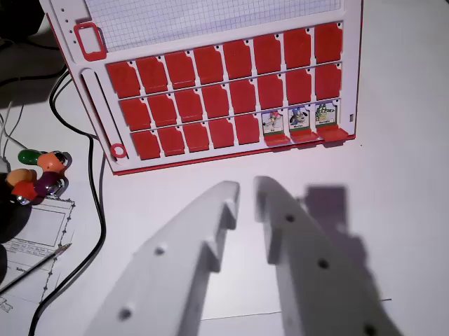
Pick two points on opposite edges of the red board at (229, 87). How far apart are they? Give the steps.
Physical span ≈ 30.8 cm
Edge pixels: (76, 87), (358, 87)
Span in pixels = 358 - 76 = 282 px
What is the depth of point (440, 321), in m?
0.229
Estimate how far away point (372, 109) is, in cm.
31.4
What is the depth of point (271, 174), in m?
0.300
